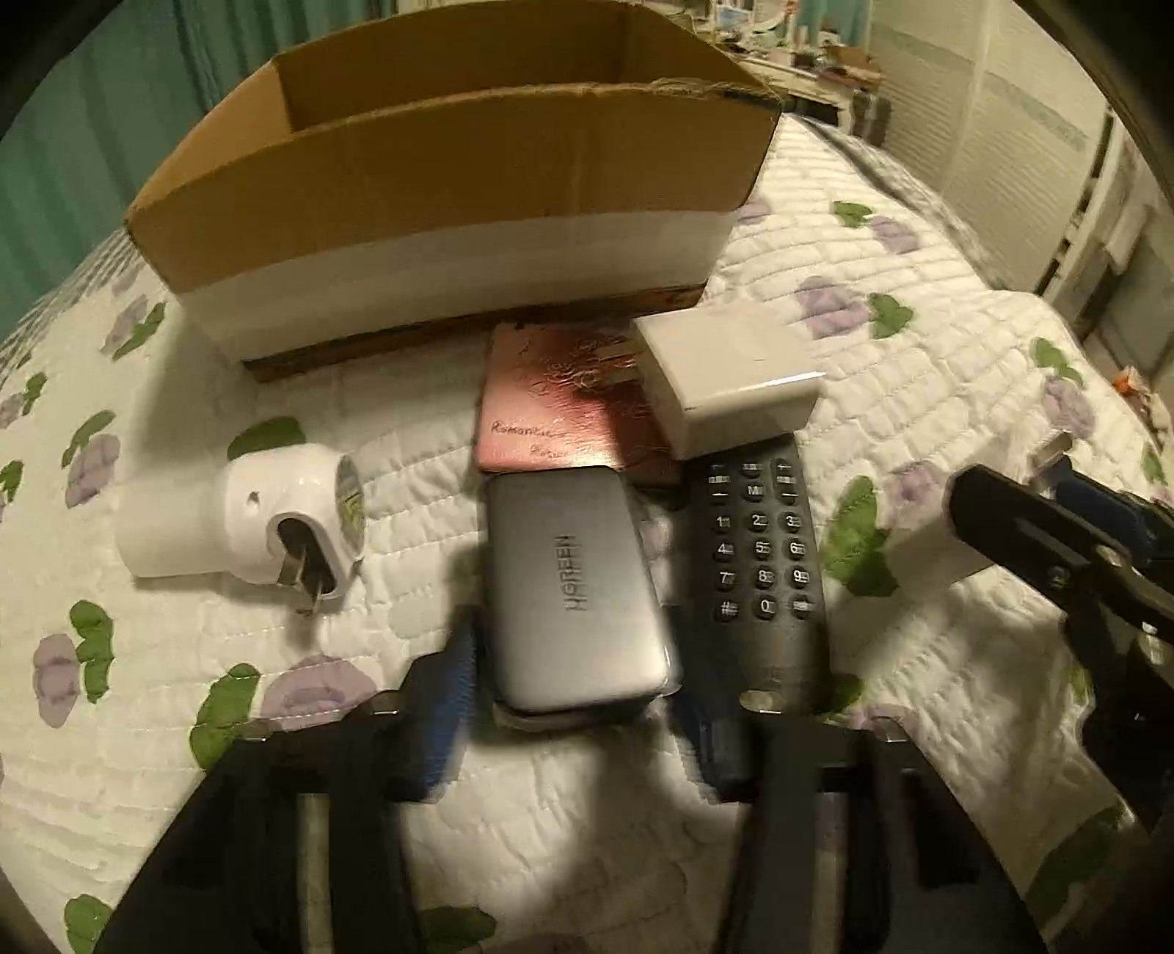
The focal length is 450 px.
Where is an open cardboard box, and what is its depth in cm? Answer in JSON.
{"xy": [456, 183], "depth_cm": 10.1}
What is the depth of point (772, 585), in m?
0.122
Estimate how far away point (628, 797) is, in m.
0.104
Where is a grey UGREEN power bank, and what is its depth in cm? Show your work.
Pixel: (573, 580)
Endpoints: (484, 599), (653, 583)
Size in the image = sqrt((653 - 484)**2 + (599 - 583)**2) = 170 px
True size ~ 4.1 cm
Depth = focal length * true size / size in the image = 450 * 4.1 / 170 = 10.9 cm
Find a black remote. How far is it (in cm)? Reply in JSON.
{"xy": [760, 558], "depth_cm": 12.6}
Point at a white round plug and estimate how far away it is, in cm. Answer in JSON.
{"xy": [294, 521], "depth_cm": 10.5}
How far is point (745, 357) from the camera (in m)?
0.129
